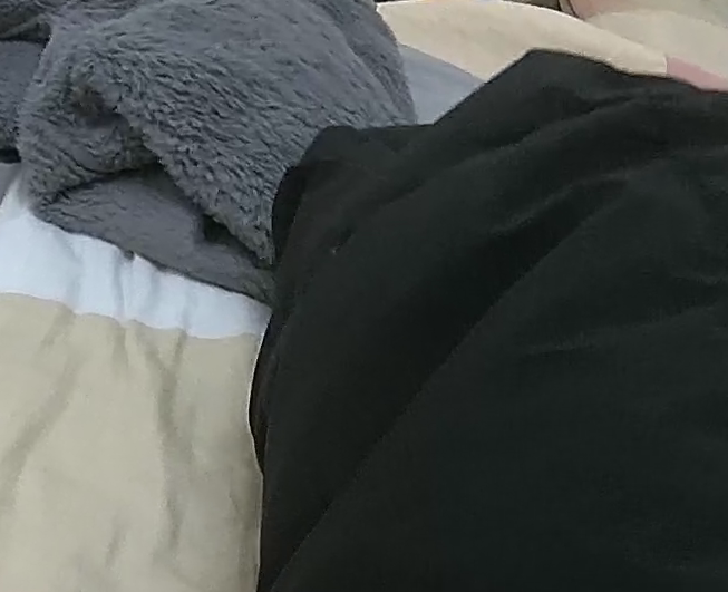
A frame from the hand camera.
the spot at (x=46, y=453) camera depth: 8.1 inches.
the spot at (x=368, y=122) distance from lens: 13.2 inches.
the spot at (x=123, y=477) depth value: 8.1 inches.
depth at the spot at (x=162, y=213): 11.6 inches.
